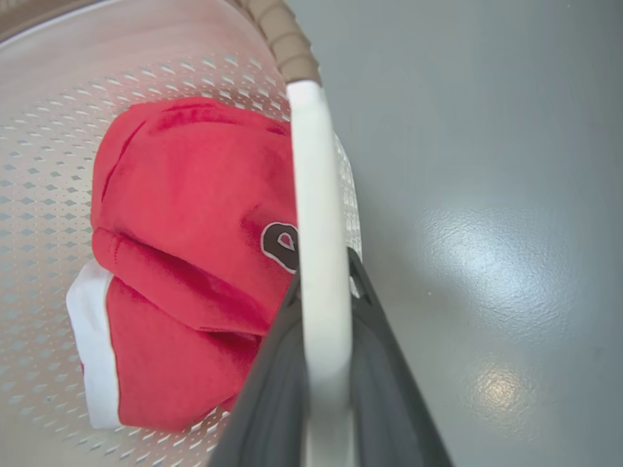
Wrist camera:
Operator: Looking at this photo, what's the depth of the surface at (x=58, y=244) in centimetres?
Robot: 22.9 cm
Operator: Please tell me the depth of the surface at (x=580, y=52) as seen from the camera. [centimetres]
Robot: 18.1 cm
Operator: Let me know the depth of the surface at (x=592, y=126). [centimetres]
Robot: 18.0 cm
